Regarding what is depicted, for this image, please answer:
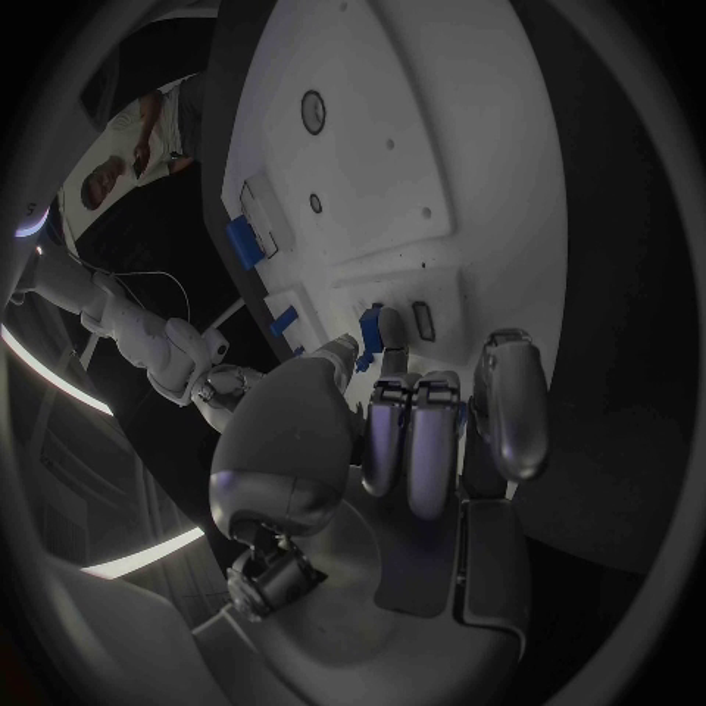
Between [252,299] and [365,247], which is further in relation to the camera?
[252,299]

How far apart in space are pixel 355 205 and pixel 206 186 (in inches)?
16.77

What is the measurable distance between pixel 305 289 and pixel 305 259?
4.1 cm

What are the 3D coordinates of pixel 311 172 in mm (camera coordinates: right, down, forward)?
(-31, -98, 112)

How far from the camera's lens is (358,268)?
14.9 centimetres

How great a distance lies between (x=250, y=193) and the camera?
15.3 centimetres

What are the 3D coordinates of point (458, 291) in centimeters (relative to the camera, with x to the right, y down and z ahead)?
(5.2, -2.6, 9.4)

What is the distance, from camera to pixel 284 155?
0.382ft

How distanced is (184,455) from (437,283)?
1.380 metres

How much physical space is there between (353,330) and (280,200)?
127 millimetres

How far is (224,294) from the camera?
119.7 cm

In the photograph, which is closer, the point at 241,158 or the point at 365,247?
the point at 365,247

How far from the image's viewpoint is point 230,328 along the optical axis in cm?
123.9

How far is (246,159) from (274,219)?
79 millimetres

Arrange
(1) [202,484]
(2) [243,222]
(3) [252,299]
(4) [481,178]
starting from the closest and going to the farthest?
(4) [481,178] → (2) [243,222] → (3) [252,299] → (1) [202,484]

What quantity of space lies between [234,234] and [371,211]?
22.0 cm

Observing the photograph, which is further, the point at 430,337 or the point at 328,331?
the point at 328,331

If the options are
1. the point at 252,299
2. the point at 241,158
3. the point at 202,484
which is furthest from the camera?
the point at 202,484

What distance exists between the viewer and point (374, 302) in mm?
146

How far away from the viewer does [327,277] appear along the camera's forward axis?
18.7 centimetres

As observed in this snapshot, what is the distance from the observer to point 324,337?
10.29 inches

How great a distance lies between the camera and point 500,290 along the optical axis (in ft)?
0.271

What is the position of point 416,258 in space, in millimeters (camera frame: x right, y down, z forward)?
(35, -45, 109)
